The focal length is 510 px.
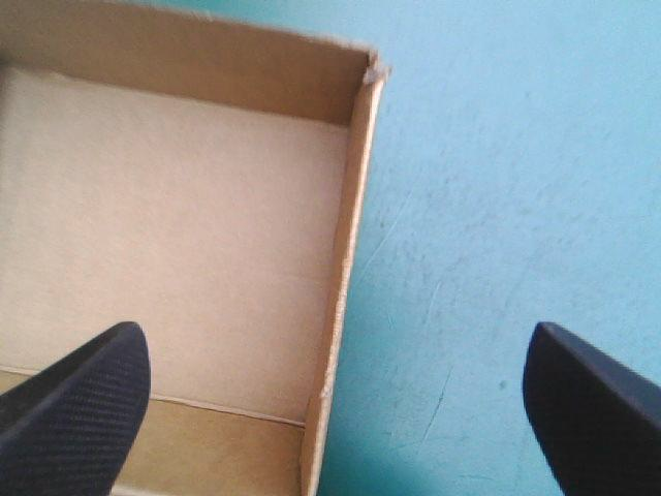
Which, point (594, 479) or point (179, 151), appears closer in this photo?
point (594, 479)

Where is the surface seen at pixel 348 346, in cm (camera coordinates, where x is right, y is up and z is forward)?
(1.1, -7.4, 30.7)

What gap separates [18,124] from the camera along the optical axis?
314mm

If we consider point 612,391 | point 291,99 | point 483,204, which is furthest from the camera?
point 483,204

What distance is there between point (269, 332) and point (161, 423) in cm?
7.5

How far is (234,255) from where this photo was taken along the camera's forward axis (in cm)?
31.0

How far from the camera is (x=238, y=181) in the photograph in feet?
1.022

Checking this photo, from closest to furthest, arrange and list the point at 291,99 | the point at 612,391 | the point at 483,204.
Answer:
the point at 612,391
the point at 291,99
the point at 483,204

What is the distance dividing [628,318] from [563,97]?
137 mm

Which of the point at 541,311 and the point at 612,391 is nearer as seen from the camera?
the point at 612,391

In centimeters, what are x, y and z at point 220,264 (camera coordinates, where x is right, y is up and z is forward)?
(-6.6, -2.4, 31.0)

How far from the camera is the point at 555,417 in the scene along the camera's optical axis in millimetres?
108

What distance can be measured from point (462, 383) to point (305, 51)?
0.211 m

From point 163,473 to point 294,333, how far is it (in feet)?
0.343

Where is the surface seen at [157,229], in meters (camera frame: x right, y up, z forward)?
(-0.104, -0.004, 0.311)

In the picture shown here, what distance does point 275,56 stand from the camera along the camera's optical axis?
8.64 inches

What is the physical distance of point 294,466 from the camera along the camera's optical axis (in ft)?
0.841

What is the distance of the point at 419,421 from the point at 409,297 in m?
0.073

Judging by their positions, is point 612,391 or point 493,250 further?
point 493,250

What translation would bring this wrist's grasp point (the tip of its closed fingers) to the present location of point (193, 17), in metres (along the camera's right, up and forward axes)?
(-0.053, 0.111, 0.073)

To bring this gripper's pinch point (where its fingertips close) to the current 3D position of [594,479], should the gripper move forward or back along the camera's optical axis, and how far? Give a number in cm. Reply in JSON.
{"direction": "back", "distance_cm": 2.8}

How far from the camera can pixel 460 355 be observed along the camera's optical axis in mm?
306

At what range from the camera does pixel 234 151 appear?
312 mm

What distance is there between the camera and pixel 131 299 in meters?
0.309

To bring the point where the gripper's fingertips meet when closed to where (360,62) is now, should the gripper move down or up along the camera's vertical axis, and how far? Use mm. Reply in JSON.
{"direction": "up", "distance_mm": 98}

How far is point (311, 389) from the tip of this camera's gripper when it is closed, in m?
0.195

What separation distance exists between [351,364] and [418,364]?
0.132 ft
